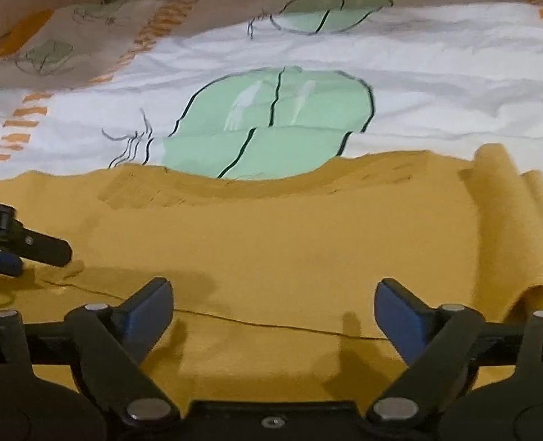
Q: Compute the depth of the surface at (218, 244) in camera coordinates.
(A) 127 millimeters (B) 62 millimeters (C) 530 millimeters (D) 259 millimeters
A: D
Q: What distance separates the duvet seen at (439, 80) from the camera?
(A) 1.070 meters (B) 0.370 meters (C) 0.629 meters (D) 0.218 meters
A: B
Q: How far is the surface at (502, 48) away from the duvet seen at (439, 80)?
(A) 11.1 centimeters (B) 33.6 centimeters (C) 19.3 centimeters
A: A
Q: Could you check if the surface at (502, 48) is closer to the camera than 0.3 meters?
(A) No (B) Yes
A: A
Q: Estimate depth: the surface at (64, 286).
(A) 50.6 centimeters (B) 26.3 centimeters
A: B
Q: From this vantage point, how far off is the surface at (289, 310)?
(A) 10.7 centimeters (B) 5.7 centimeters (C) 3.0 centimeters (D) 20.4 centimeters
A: D
